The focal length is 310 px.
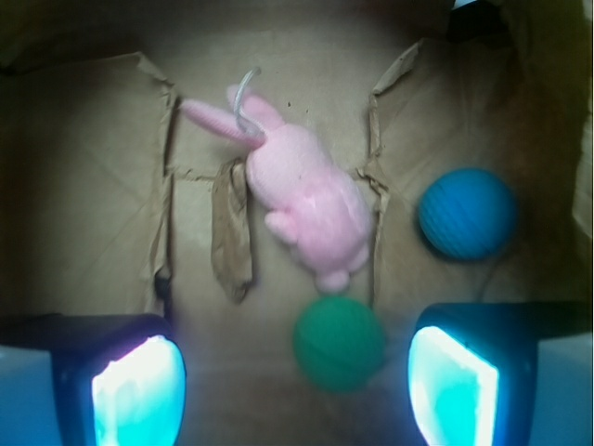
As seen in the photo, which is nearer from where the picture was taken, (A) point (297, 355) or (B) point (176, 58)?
(A) point (297, 355)

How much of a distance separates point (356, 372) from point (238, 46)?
0.16m

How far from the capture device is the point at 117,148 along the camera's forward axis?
0.490ft

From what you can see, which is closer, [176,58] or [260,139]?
[260,139]

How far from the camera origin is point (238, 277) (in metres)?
0.14

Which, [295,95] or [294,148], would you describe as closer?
[294,148]

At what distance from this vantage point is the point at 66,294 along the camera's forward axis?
0.15m

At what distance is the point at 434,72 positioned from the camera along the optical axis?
14.6cm

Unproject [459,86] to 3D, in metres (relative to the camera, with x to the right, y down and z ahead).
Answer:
(0.088, -0.070, 0.146)

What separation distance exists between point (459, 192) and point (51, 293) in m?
0.20

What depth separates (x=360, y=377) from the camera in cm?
11.8

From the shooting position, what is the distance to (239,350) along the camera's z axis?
5.94 inches

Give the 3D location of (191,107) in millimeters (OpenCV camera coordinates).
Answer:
(-33, -44, 111)

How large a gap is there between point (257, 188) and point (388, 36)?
0.11m

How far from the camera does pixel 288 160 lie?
11.8 centimetres

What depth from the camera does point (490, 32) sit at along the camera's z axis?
0.429 ft

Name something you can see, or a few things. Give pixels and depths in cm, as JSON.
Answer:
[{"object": "green ball", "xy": [340, 341], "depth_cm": 12.0}, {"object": "wood chip", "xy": [230, 233], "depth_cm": 13.4}, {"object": "blue ball", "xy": [467, 214], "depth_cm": 12.0}, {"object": "pink plush toy", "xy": [306, 204], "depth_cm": 11.9}]

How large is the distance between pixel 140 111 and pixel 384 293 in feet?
0.49
